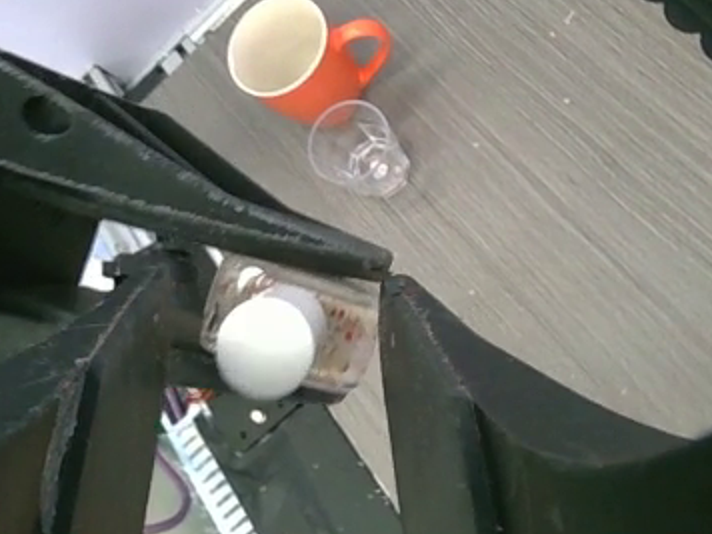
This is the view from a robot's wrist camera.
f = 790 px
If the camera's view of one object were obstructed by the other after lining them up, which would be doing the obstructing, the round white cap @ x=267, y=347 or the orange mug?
the round white cap

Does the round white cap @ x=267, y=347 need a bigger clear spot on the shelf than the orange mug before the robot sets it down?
no

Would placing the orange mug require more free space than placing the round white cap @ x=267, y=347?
yes

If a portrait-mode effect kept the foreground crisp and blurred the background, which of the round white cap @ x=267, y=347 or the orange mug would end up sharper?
the round white cap

